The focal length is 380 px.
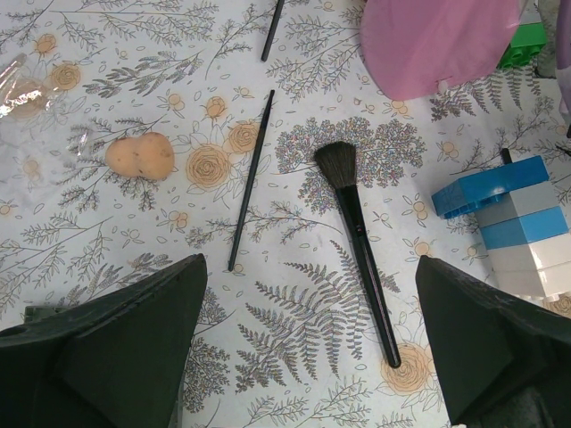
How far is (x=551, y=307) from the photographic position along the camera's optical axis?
302 millimetres

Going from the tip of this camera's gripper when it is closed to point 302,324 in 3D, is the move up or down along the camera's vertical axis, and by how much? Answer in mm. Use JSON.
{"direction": "down", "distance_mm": 70}

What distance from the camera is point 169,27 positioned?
36.9 centimetres

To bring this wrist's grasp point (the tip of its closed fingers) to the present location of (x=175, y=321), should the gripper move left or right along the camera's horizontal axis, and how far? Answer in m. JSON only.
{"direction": "left", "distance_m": 0.043}

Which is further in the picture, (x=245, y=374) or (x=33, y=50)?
(x=33, y=50)

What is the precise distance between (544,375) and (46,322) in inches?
3.92

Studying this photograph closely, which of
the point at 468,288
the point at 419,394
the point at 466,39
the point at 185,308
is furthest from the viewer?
the point at 419,394

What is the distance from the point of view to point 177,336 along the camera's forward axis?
12.3cm

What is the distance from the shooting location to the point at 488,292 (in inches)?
3.85

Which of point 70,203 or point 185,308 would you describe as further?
point 70,203

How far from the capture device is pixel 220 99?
13.90 inches

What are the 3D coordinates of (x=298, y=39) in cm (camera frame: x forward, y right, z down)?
(35.8, 1.3, -16.3)

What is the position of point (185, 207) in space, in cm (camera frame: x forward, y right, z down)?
(33.8, -8.6, -0.6)

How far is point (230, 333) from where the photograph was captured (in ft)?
1.042

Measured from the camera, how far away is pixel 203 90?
0.356 meters

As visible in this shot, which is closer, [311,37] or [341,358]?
[341,358]

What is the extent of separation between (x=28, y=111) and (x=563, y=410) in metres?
0.430

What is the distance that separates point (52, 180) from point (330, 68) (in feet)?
0.876

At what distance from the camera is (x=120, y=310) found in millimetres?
92

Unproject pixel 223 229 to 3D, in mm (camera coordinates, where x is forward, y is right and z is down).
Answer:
(333, -52, 13)

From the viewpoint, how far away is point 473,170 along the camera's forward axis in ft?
1.071

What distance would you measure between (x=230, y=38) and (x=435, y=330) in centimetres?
32.9

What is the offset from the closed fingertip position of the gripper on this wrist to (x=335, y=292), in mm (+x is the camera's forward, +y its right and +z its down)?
(168, 33, 45)

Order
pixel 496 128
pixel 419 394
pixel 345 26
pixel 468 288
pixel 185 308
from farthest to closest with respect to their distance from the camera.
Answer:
pixel 345 26 → pixel 496 128 → pixel 419 394 → pixel 185 308 → pixel 468 288

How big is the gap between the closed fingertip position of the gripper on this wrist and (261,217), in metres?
0.186

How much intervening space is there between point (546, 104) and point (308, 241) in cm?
25.1

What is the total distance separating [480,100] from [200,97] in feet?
0.837
